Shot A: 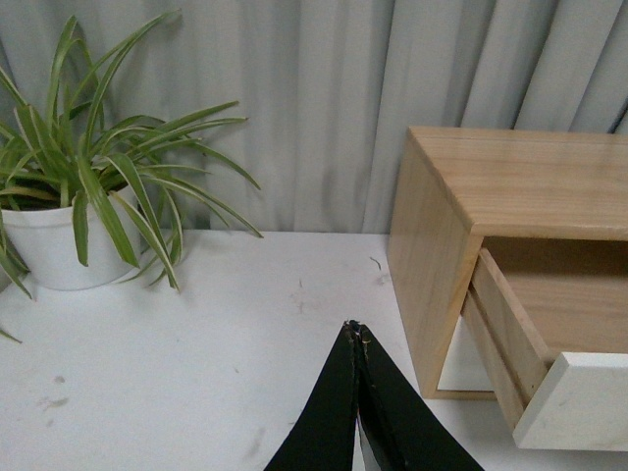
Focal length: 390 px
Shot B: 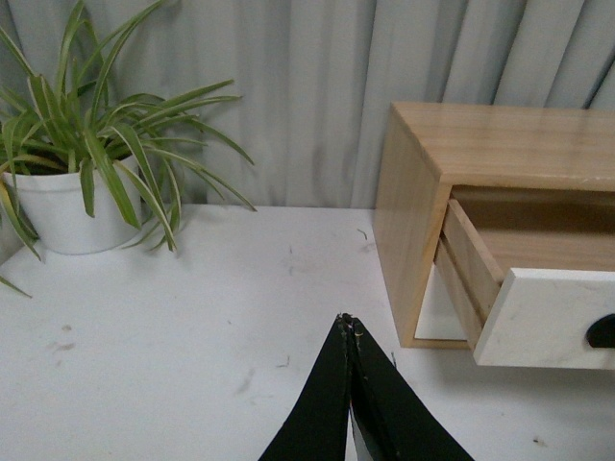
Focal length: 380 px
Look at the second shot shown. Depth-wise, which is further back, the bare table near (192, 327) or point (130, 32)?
point (130, 32)
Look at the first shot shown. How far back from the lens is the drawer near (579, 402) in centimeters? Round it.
21
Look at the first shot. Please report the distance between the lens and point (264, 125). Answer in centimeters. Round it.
56
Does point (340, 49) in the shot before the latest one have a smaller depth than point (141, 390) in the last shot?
No.
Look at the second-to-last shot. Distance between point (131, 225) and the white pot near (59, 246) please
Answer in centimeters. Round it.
8
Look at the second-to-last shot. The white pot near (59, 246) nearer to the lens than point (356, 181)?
Yes.
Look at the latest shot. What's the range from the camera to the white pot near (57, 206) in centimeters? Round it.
48
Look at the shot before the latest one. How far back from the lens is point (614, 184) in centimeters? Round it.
37
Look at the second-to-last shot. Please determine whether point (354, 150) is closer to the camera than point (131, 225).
No.
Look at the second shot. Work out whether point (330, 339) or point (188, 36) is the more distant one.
point (188, 36)
